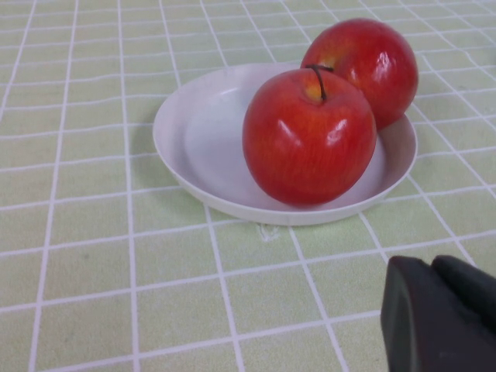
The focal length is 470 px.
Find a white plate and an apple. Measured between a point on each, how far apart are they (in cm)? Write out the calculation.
White plate: pixel (198, 122), depth ≈ 36.8 cm
Apple: pixel (366, 52), depth ≈ 30.4 cm
Difference in the image plane ≈ 12.0 cm
Depth difference = 36.8 − 30.4 = 6.4 cm
Total distance = √(difference in the image plane² + depth difference²) = √(12.0² + 6.4²) = 13.6 cm
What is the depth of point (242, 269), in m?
0.27
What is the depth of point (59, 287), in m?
0.26
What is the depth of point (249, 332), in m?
0.24
